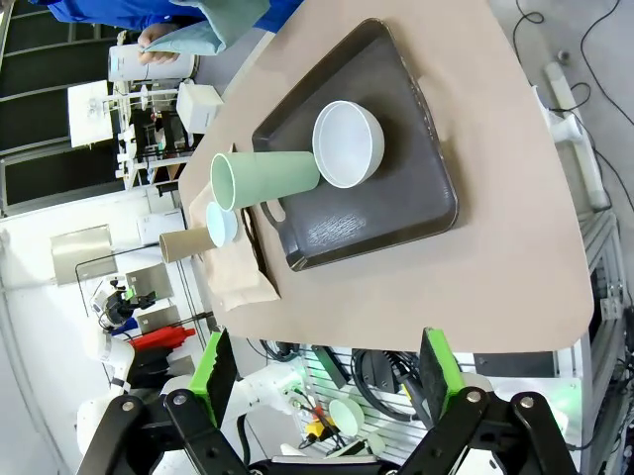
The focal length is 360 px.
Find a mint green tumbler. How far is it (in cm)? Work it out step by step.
Position in the image: (248, 178)
Endpoints: (262, 152), (267, 200)
Apparent size = sqrt((267 - 262)^2 + (200 - 152)^2) = 48 px
Physical size ≈ 7.0 cm
Depth = focal length * physical size / apparent size = 360 * 7.0 / 48 = 52.5 cm
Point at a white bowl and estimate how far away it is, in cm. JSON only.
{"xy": [349, 141], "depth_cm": 49.7}
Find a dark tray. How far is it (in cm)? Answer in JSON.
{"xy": [406, 203], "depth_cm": 45.7}
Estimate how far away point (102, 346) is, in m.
0.941
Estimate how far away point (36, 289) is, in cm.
339.6
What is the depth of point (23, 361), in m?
3.168
